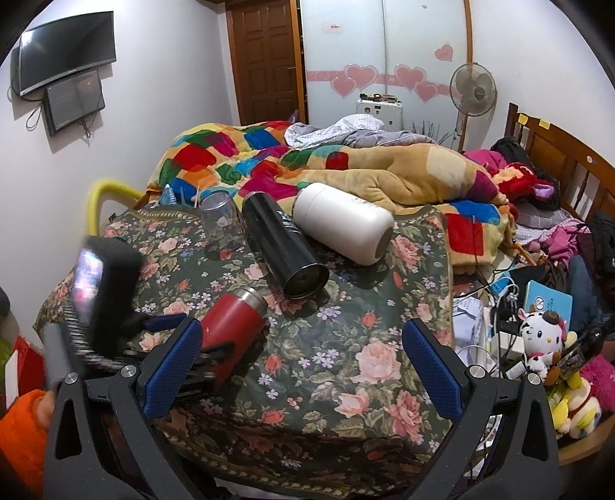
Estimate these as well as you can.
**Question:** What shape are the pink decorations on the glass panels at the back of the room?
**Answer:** Hearts

**Question:** Which is further into the scene, the white cup seen at (342,223) or the surface at (345,93)?
**Answer:** The surface at (345,93)

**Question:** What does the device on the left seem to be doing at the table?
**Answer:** Gripping a red tumbler

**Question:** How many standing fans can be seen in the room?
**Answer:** There is one standing fan.

